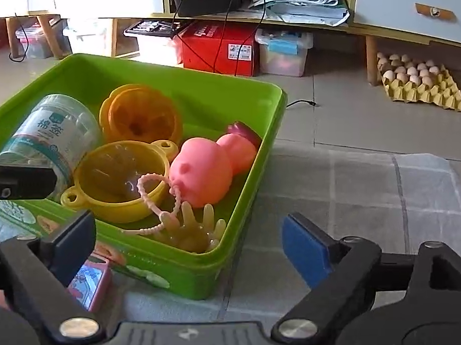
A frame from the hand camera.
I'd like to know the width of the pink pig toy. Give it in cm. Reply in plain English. The pink pig toy is roughly 4.6 centimetres across.
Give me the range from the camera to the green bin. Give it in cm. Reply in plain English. The distance from the camera to the green bin is 38.0 centimetres.
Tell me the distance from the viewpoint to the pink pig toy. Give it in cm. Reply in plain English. The distance from the camera to the pink pig toy is 28.3 centimetres.
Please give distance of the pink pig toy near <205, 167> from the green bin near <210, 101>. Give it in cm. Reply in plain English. The direct distance between the pink pig toy near <205, 167> and the green bin near <210, 101> works out to 11.3 centimetres.
